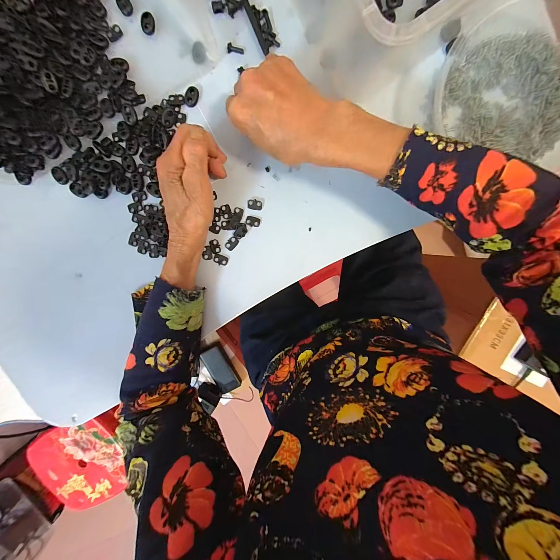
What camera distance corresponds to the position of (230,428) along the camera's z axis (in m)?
0.759

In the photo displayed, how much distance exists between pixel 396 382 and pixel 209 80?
414 mm

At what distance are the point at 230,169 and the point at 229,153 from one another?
0.062 feet

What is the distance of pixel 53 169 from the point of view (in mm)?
291

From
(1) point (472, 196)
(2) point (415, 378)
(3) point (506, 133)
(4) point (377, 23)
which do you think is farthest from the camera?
(3) point (506, 133)

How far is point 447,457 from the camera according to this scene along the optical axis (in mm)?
180

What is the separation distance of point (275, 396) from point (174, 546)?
23.8 centimetres

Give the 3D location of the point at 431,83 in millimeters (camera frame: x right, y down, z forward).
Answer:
(178, -230, 277)

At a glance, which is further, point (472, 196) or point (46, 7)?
point (46, 7)

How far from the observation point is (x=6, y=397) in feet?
1.360

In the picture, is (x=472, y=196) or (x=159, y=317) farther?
(x=159, y=317)

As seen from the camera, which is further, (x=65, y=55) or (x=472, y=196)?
(x=65, y=55)

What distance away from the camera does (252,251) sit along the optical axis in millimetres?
314

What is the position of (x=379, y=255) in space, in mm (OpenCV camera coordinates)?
(201, -50, 477)

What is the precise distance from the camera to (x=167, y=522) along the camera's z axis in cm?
18.8

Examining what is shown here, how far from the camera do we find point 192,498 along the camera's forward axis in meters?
0.201

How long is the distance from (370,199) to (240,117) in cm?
17.6

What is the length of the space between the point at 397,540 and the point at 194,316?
0.259 m

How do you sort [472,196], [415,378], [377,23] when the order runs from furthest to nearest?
[415,378] > [472,196] > [377,23]

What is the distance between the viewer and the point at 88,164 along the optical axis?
0.934ft

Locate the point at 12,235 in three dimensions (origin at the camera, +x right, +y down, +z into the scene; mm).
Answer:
(-370, -62, 326)

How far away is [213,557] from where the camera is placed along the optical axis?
0.563 ft

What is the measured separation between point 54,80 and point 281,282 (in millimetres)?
346
